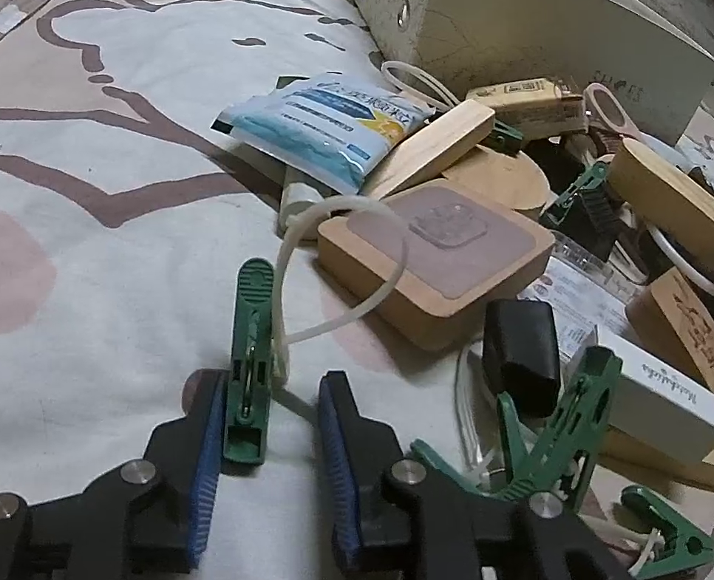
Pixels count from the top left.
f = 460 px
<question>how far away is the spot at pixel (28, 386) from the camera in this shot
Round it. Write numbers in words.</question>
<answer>Nine centimetres</answer>
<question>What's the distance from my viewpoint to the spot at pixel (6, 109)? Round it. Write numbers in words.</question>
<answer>Fifteen centimetres</answer>
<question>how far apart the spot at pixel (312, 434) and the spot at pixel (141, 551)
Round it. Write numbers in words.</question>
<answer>Six centimetres</answer>
